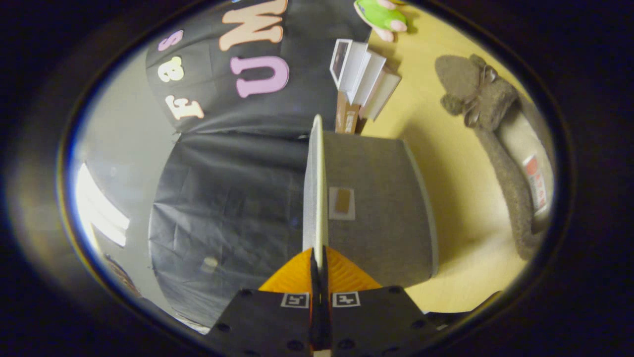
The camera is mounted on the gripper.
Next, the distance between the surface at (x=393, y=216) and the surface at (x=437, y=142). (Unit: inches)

6.2 inches.

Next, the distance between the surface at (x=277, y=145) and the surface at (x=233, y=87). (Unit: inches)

20.4 inches.

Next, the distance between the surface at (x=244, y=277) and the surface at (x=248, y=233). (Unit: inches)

11.2 inches.

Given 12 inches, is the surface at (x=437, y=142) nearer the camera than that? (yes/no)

Yes.

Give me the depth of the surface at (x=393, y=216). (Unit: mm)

175 millimeters.

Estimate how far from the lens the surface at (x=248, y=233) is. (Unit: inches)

29.2 inches.

